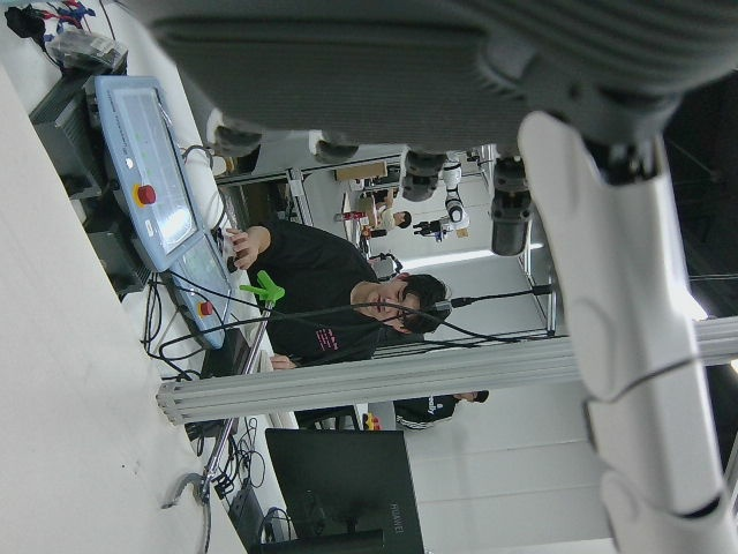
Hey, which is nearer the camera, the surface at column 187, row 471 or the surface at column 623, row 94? Closer: the surface at column 623, row 94
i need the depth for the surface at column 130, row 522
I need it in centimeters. It's 70 cm away.
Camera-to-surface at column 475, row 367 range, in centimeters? The surface at column 475, row 367 sits about 75 cm away.
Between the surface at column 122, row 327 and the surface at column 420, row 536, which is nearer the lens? I'd say the surface at column 122, row 327.
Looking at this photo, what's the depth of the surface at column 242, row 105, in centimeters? It's about 9 cm away.
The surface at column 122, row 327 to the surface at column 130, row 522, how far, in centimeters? Roughly 26 cm in a straight line.
